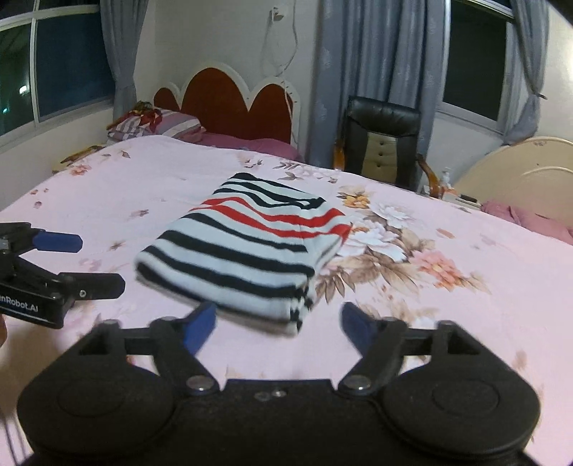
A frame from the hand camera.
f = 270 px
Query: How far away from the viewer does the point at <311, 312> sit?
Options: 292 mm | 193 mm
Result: 292 mm
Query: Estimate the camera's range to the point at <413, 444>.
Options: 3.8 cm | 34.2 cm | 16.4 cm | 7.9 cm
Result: 3.8 cm
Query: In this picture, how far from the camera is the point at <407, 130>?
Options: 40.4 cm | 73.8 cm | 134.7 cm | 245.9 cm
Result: 134.7 cm
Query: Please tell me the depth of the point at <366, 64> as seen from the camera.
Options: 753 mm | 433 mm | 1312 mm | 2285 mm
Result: 1312 mm
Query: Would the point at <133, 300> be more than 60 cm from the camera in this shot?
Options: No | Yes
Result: No
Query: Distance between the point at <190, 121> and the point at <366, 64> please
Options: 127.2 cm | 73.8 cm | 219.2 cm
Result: 127.2 cm
